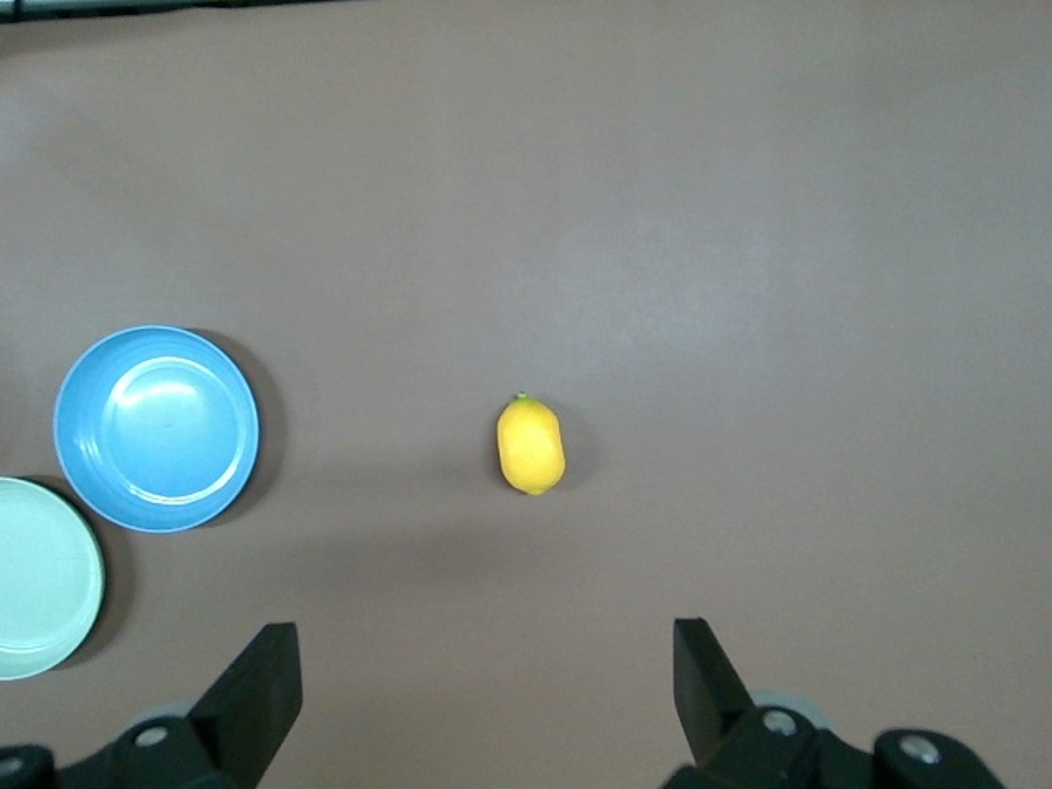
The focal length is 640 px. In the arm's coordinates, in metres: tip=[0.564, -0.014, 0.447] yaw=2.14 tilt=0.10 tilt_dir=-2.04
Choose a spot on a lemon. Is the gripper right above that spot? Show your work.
Lemon: at (528, 426)
Where the gripper would land: (537, 452)
Gap right in the image: about -0.007 m
Gap up in the image: about 0.022 m
Image right, in the arm's axes = (cos(yaw), sin(yaw)) = (cos(2.14), sin(2.14)) = (-0.539, 0.842)
Image up, in the arm's axes = (-sin(yaw), cos(yaw)) = (-0.842, -0.539)
Move = gap right * image right + gap up * image up = -0.007 * (-0.539, 0.842) + 0.022 * (-0.842, -0.539) = (-0.015, -0.018) m
Target = tip + move = (0.564, -0.014) + (-0.015, -0.018) = (0.549, -0.032) m
Distance to move = sqrt((-0.015)^2 + (-0.018)^2) = 0.023 m
Lined up (within 0.02 m)? 0.023 >= 0.02, so no
